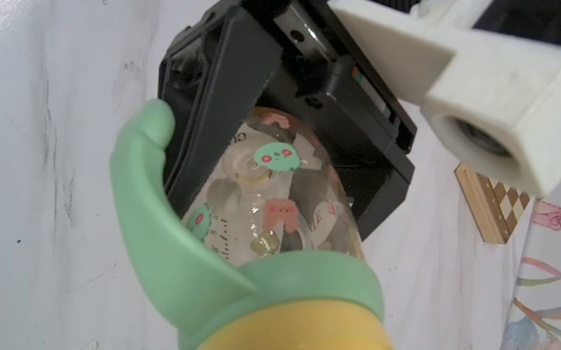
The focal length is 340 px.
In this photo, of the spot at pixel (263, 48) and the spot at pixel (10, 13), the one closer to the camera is the spot at pixel (263, 48).
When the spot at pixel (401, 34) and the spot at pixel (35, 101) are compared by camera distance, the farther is the spot at pixel (35, 101).
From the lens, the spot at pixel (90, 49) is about 24 centimetres away.
